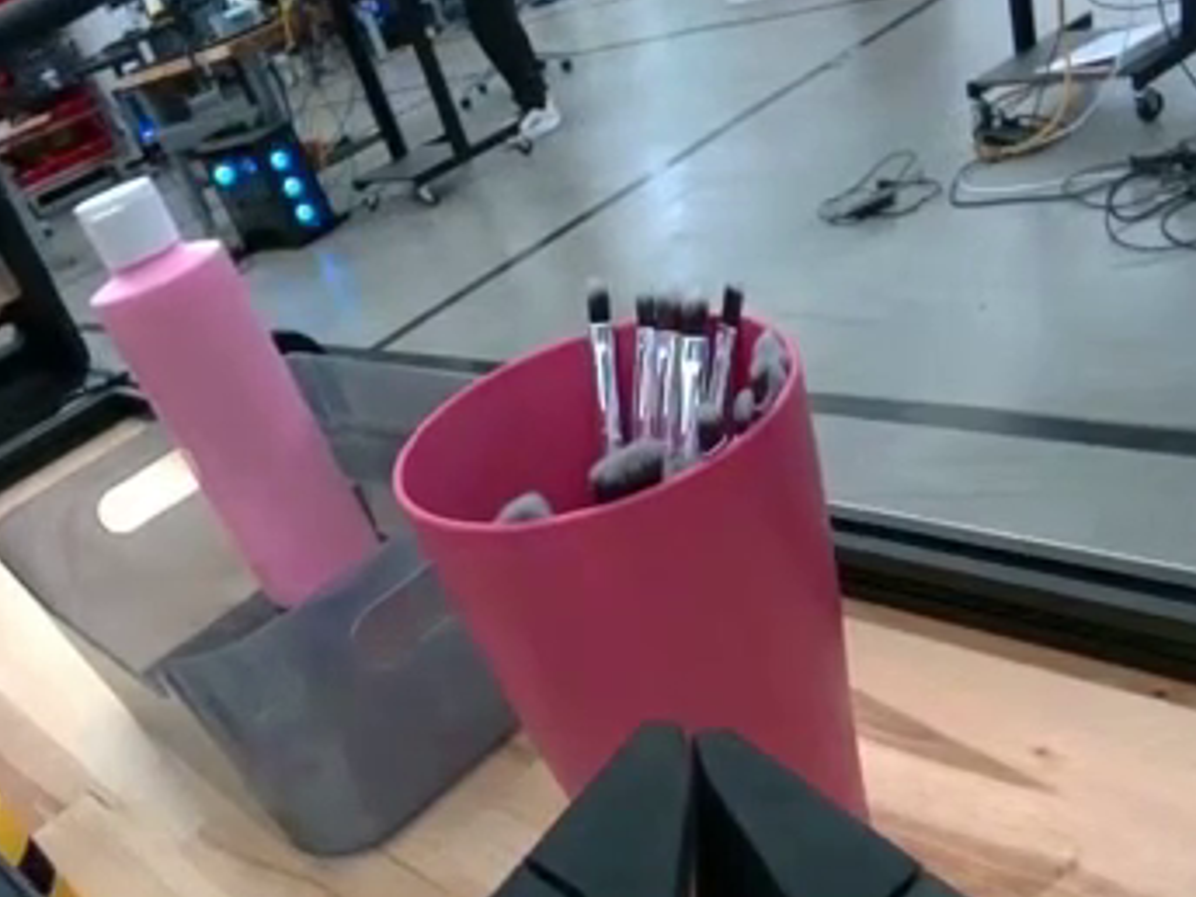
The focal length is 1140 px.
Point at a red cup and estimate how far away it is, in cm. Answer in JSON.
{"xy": [648, 603], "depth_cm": 18.7}
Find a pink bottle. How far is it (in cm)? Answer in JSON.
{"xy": [172, 300], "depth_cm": 38.0}
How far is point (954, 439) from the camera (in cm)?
200.1
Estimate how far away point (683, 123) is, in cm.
428.3
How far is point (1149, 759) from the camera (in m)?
0.27
